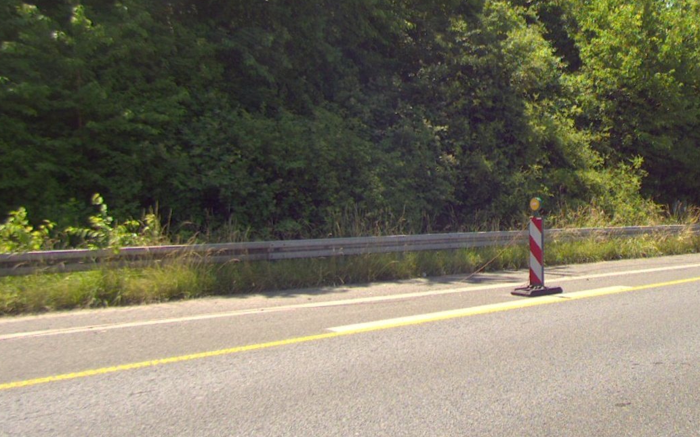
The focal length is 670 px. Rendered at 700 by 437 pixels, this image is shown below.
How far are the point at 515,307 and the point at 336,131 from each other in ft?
26.8

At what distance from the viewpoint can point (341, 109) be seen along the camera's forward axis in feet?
58.6

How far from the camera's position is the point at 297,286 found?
38.1 ft

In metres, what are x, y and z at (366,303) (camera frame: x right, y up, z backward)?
(0.25, -1.15, -9.67)

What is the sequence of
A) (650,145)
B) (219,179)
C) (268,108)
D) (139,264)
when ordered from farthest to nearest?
(650,145)
(268,108)
(219,179)
(139,264)

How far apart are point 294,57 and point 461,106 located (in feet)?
15.2

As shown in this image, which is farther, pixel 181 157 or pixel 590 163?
pixel 590 163

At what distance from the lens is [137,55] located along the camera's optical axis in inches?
613

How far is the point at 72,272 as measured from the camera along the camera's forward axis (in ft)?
34.1

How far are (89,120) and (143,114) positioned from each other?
122cm

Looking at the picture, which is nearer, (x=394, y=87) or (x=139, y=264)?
(x=139, y=264)

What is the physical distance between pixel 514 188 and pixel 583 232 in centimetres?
218

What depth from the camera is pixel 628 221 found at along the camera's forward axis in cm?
1892

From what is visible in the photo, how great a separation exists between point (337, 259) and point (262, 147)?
357 centimetres

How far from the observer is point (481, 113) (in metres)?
18.5

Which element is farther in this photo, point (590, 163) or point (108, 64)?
point (590, 163)

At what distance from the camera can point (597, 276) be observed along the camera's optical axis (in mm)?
12329

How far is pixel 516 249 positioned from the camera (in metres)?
14.4

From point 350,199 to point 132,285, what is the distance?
5038 mm

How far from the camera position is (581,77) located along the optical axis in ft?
73.7

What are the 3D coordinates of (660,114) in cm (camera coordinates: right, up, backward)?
(1088, 349, -2221)

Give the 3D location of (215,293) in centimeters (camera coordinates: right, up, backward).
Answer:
(-206, -112, -1109)

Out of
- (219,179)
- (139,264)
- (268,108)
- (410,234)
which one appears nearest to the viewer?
(139,264)
